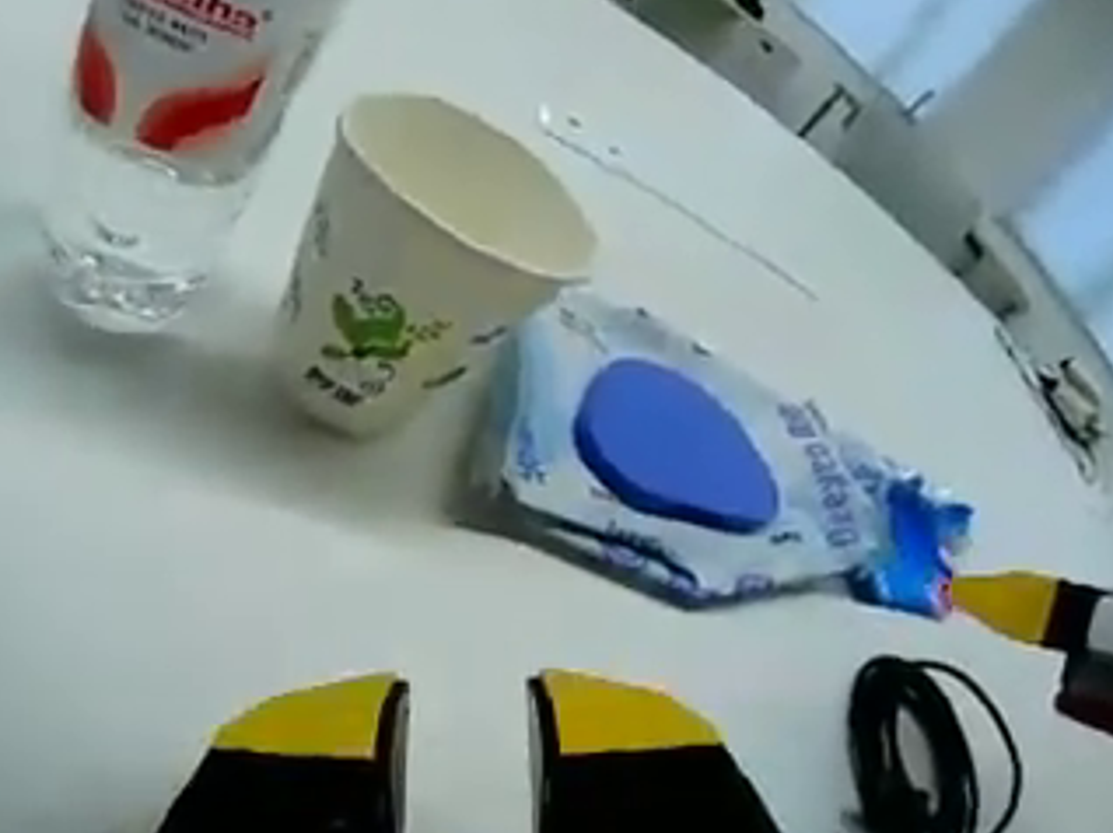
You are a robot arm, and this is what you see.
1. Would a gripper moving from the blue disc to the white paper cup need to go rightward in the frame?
no
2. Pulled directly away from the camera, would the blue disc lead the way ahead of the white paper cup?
yes
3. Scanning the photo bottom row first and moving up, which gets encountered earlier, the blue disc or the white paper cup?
the blue disc
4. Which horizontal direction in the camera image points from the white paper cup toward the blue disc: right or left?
right
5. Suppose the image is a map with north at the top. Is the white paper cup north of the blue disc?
yes
